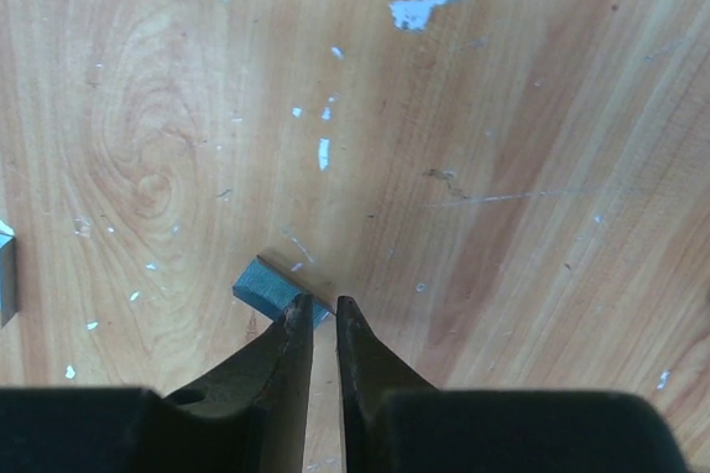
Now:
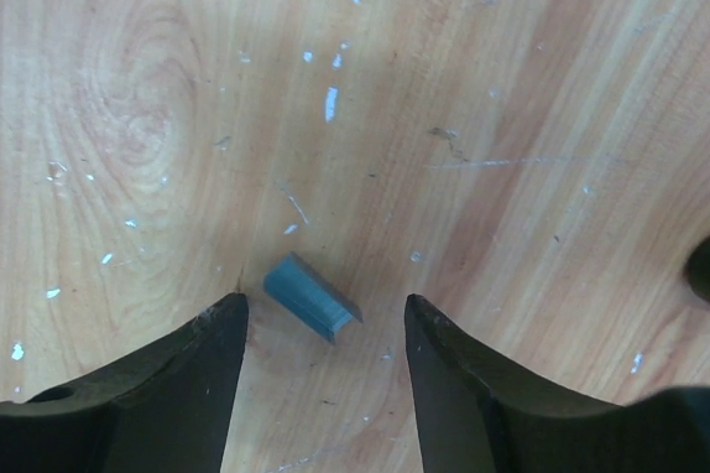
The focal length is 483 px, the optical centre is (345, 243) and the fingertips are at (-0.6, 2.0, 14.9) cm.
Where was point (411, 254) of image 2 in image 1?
[416, 285]
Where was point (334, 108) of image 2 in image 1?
[327, 157]
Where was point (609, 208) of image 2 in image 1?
[624, 235]
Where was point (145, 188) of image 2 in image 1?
[159, 237]
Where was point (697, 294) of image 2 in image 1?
out of view
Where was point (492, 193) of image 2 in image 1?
[496, 227]
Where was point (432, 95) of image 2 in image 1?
[425, 139]
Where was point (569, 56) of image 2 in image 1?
[571, 89]
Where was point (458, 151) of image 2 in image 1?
[456, 189]
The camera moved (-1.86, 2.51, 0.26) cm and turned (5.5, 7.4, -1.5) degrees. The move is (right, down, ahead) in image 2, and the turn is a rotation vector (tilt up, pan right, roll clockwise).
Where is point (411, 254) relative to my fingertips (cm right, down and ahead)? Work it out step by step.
Match in image 1: (416, 285)
Lens distortion: small
With the camera's turn undone = (416, 285) rotated by (-5.5, -7.4, 1.5) degrees = (352, 333)
Shift in y = 333 - 254 = 79 px
Pixels from centre = 333 - 243 = 90 px
Depth = (focal length × move down - pixels from centre × move ahead) / shift = (483 × 2.51 - 90 × 0.26) / 79 = (1212.33 - 23.4) / 79 = 1188.93 / 79 = 15.0 cm
Right of the camera = (x - centre x) × depth / focal length = (411 - 345) × 15.0 / 483 = 2.0 cm
Down from the camera = (y - centre y) × depth / focal length = (254 - 243) × 15.0 / 483 = 0.3 cm
From the fingertips = (right, down, depth) - fingertips = (2.0, 0.3, 15.0) - (-0.6, 2.0, 14.9) = (2.6, -1.7, 0.1) cm
Would closing now pinch that exact spot? maybe
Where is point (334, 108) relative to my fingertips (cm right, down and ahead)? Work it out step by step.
Match in image 1: (327, 157)
Lens distortion: small
With the camera's turn undone = (327, 157) rotated by (-5.5, -7.4, 1.5) degrees = (266, 202)
Shift in y = 202 - 108 = 94 px
Pixels from centre = 202 - 243 = -41 px
Depth = (focal length × move down - pixels from centre × move ahead) / shift = (483 × 2.51 - (-41) × 0.26) / 94 = (1212.33 - (-10.66)) / 94 = 1222.99 / 94 = 13.0 cm
Right of the camera = (x - centre x) × depth / focal length = (334 - 345) × 13.0 / 483 = -0.3 cm
Down from the camera = (y - centre y) × depth / focal length = (108 - 243) × 13.0 / 483 = -3.6 cm
From the fingertips = (right, down, depth) - fingertips = (-0.3, -3.6, 13.0) - (-0.6, 2.0, 14.9) = (0.3, -5.6, -1.9) cm
Would closing now pinch that exact spot? no
